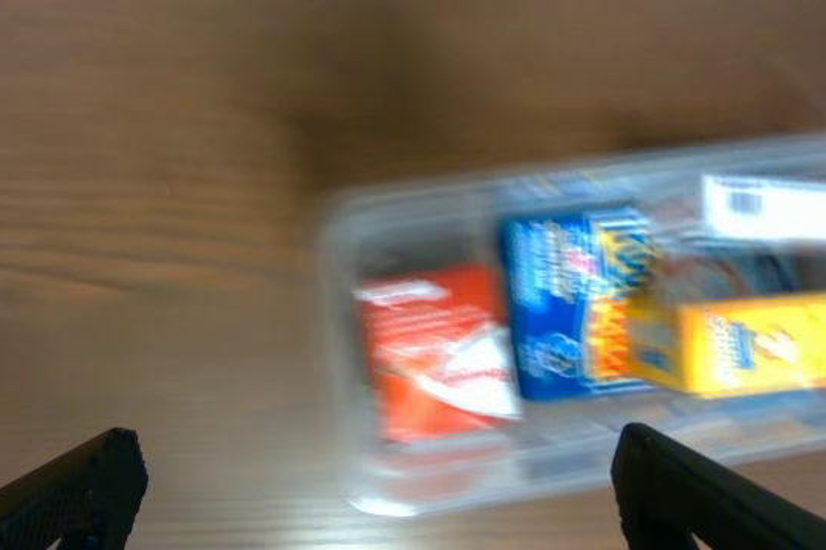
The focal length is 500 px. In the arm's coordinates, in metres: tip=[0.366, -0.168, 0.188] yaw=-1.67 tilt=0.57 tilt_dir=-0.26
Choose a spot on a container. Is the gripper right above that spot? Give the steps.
Container: at (340, 307)
Spot straight below the gripper: (329, 368)
Offset right in the image ≈ 0.005 m
Offset up in the image ≈ 0.036 m
Image right, in the arm's axes = (cos(yaw), sin(yaw)) = (cos(-1.67), sin(-1.67)) = (-0.099, -0.995)
Image up, in the arm's axes = (-sin(yaw), cos(yaw)) = (0.995, -0.099)
Move = offset right × image right + offset up × image up = 0.005 × (-0.099, -0.995) + 0.036 × (0.995, -0.099) = (0.035, -0.009) m
Target = tip + move = (0.366, -0.168) + (0.035, -0.009) = (0.401, -0.177) m
Length of the move = √(0.035² + (-0.009)²) = 0.036 m
Lined up (within 0.02 m)? 0.036 ≥ 0.02, so no
